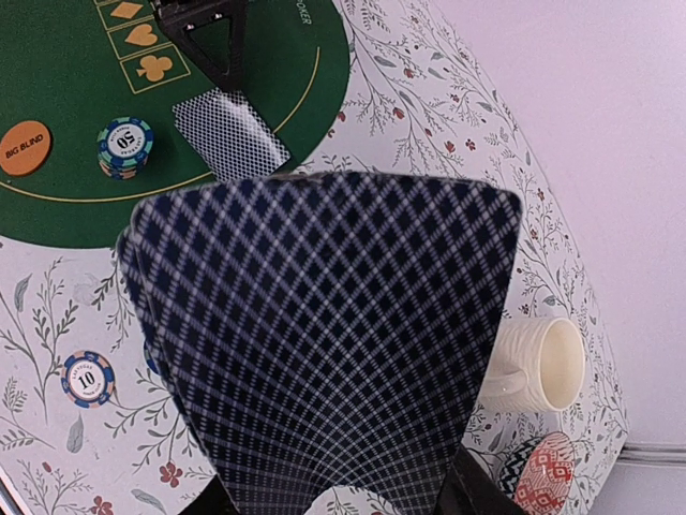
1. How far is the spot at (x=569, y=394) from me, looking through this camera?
around 29.3 centimetres
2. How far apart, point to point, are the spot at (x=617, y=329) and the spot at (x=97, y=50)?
around 77.1 centimetres
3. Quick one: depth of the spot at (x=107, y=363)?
around 20.8 centimetres
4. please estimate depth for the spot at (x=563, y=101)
around 41.6 centimetres
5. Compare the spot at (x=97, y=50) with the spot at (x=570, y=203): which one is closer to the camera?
the spot at (x=97, y=50)
